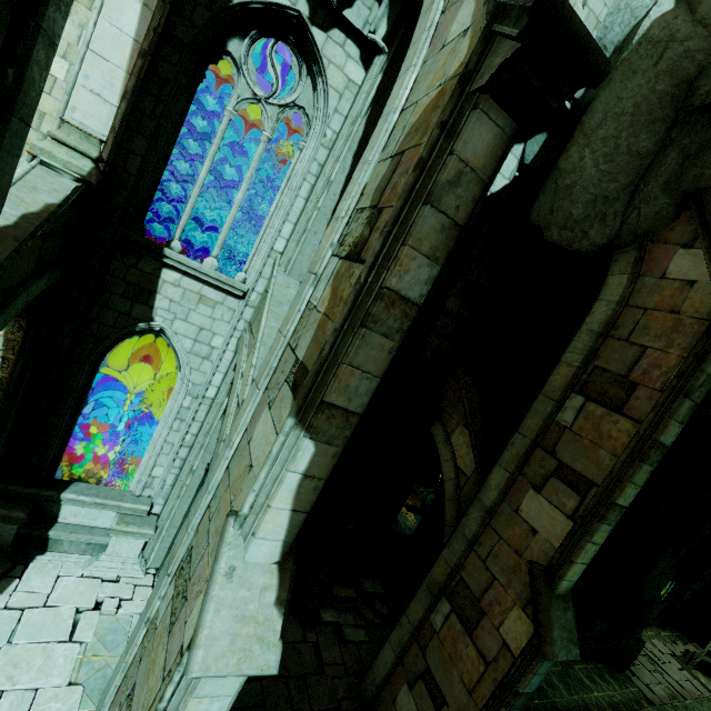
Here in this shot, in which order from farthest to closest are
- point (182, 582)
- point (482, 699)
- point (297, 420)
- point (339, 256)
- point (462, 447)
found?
point (462, 447) → point (482, 699) → point (182, 582) → point (339, 256) → point (297, 420)

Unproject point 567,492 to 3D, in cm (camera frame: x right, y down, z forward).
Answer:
(400, 259, 672)

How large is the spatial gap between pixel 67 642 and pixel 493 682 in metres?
8.32

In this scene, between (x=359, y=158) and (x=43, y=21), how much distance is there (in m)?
5.50

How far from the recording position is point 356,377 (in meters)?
3.57

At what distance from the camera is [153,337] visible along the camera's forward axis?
51.0 ft

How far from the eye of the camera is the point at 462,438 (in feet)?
30.6

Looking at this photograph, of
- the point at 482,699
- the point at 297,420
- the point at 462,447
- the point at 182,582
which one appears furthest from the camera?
the point at 462,447

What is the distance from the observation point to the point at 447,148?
3.26 m

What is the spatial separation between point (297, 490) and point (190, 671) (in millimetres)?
1822

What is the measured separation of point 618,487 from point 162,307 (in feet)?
31.6

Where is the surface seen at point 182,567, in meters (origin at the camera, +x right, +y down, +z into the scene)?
(-2.58, 3.16, 5.30)

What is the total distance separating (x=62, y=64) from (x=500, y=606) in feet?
41.9

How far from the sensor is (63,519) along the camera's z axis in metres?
8.43

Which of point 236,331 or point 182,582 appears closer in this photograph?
point 182,582

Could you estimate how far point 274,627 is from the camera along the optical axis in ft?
12.4

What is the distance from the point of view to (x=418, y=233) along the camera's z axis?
10.8ft

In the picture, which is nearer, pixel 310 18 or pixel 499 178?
pixel 310 18

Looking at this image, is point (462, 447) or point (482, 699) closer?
point (482, 699)

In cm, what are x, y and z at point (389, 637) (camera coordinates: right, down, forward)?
(84, 701, 884)

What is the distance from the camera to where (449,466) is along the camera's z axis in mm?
9312

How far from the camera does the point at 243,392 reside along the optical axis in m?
6.29

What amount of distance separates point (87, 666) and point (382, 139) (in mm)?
10723
